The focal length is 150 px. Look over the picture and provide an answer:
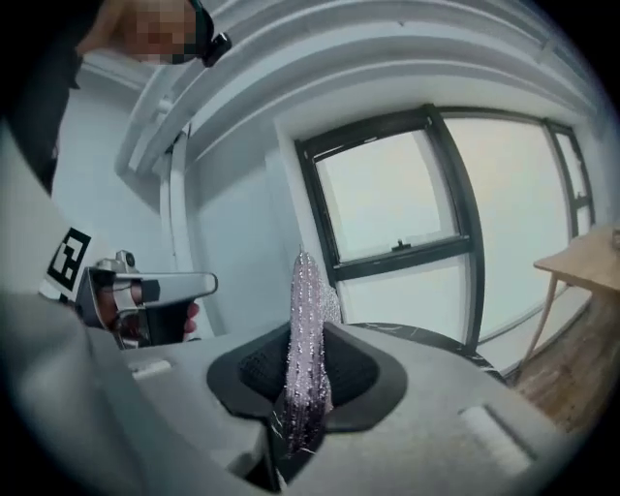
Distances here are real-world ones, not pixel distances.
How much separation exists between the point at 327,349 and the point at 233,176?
0.91 meters

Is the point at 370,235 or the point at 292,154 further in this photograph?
the point at 370,235

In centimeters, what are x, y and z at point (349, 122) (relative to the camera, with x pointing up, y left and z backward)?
(81.0, -24.2, -75.4)

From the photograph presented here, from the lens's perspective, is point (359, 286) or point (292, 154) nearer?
point (292, 154)

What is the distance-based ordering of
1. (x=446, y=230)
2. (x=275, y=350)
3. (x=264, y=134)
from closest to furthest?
(x=275, y=350)
(x=264, y=134)
(x=446, y=230)

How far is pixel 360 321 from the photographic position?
927mm

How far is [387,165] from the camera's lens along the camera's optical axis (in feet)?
2.55

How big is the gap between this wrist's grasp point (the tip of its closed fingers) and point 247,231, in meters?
0.71

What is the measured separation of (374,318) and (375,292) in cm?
19.7

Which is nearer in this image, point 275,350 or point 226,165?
point 275,350

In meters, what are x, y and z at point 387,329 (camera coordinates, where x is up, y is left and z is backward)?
(-0.312, -0.287, -0.479)

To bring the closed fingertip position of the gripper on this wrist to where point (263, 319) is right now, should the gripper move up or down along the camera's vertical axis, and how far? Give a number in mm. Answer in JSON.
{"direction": "down", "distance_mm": 343}

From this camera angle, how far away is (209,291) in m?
0.13

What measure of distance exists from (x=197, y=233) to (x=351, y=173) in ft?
3.68

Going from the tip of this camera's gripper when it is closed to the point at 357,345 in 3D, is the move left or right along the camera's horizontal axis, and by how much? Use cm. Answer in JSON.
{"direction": "right", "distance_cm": 3.1}

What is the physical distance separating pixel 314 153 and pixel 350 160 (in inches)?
9.24

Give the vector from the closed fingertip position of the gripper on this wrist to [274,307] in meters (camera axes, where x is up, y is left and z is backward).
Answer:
(-0.255, 0.185, -0.608)

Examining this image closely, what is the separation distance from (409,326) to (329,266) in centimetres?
51.8

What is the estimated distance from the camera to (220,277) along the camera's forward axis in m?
0.82

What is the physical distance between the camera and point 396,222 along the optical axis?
0.81 metres

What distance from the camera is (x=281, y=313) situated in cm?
70.4

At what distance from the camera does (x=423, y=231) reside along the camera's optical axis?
0.77m

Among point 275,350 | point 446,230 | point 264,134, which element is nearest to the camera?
point 275,350

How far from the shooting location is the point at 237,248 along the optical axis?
0.75 metres

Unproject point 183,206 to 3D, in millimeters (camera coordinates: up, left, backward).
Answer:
(236, 730, -659)

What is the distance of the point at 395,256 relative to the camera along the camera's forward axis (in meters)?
0.77

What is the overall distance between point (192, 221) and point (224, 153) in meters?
0.53
